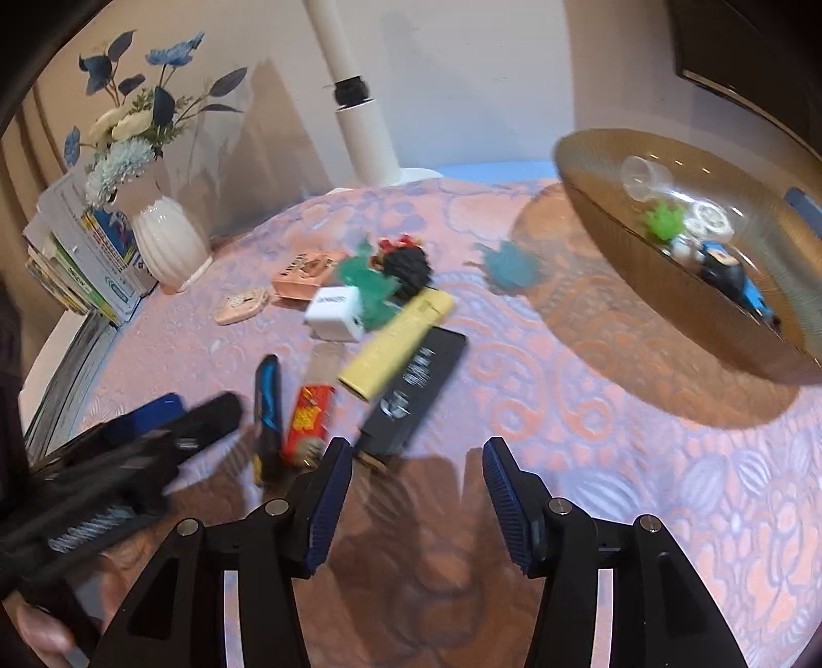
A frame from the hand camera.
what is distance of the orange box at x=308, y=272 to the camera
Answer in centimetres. 21.7 centimetres
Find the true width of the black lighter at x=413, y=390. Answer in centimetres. 2.4 centimetres
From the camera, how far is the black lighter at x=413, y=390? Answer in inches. 5.8 inches
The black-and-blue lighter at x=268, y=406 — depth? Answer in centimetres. 15.7 centimetres
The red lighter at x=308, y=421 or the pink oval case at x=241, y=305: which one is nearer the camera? the red lighter
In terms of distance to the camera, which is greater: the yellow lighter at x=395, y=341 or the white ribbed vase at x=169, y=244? the white ribbed vase
